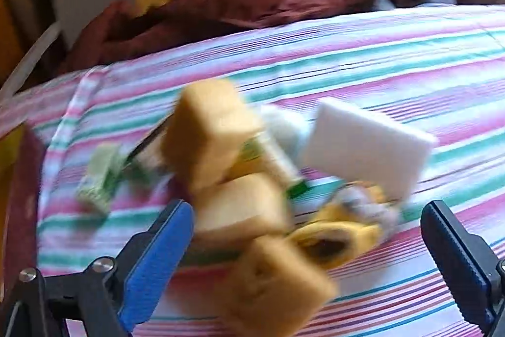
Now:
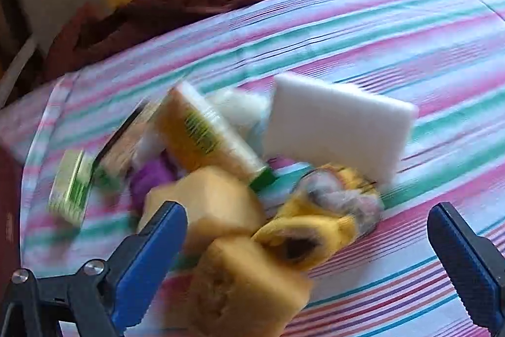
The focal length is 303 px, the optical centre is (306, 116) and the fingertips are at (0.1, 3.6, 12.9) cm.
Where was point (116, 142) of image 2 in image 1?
[153, 139]
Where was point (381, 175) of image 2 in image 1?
[400, 194]
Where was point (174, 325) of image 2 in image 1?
[202, 313]
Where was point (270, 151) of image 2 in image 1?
[307, 164]
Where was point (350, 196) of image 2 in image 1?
[378, 209]
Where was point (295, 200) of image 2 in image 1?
[331, 208]
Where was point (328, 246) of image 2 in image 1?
[354, 249]
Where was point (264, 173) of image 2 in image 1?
[300, 183]
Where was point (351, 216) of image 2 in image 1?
[377, 225]
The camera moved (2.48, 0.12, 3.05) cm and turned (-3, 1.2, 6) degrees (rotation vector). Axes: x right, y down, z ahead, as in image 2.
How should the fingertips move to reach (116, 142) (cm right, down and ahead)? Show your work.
In image 1: (153, 139)
Lens distortion: too large to triangulate
Depth by eye ≈ 25.9 cm
Right of the camera ≈ -19.0 cm
Down from the camera ≈ 2.6 cm
From the fingertips = (right, down, depth) − fingertips = (-19.0, 2.6, 25.9) − (0.1, 3.6, 12.9) = (-19.1, -1.0, 13.0) cm
Is that point where the fingertips would close? no
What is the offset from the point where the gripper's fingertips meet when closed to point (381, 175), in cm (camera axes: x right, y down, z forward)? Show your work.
In image 1: (400, 194)
Lens distortion: too large to triangulate
Depth by eye ≈ 20.1 cm
Right of the camera ≈ 5.1 cm
Down from the camera ≈ 4.1 cm
From the fingertips = (right, down, depth) − fingertips = (5.1, 4.1, 20.1) − (0.1, 3.6, 12.9) = (5.0, 0.5, 7.2) cm
Is that point where the fingertips would close? no
